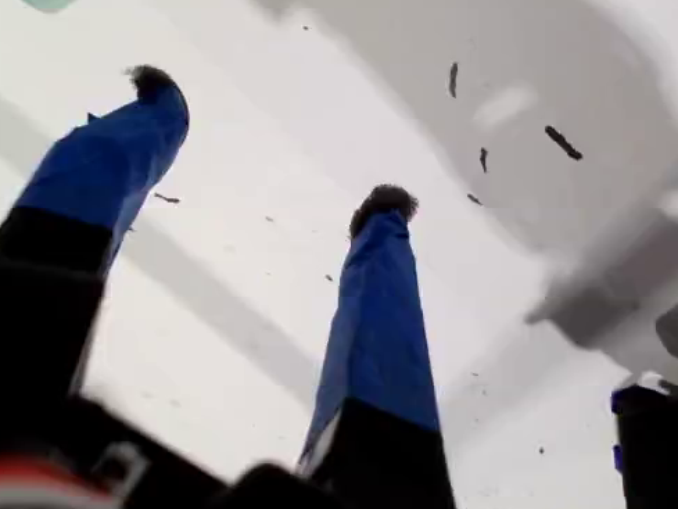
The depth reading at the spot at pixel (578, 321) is 251 millimetres.
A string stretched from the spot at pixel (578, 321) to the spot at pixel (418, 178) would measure 84 millimetres.
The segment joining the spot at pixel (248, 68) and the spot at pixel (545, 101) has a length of 92 millimetres.
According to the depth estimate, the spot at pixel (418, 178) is 227 millimetres from the camera.
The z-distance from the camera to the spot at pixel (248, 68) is 217 millimetres.
